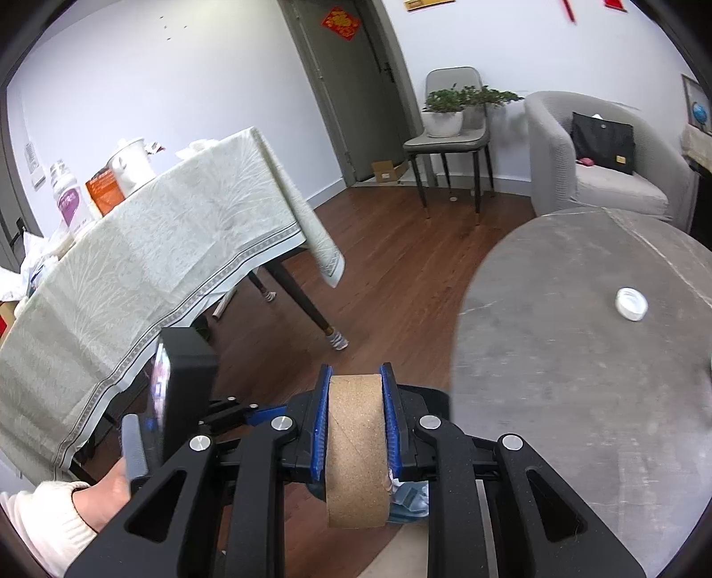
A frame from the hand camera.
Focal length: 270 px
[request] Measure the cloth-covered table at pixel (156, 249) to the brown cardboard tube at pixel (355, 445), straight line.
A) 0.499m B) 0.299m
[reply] A
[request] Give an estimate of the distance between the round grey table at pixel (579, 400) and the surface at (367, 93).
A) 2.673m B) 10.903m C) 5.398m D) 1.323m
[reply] A
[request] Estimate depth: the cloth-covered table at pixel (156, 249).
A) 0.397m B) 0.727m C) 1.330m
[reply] A
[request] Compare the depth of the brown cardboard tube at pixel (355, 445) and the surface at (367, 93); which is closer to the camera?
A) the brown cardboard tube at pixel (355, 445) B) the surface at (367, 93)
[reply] A
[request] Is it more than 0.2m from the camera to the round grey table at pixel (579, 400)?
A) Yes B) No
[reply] B
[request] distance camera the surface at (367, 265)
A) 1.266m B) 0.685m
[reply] A
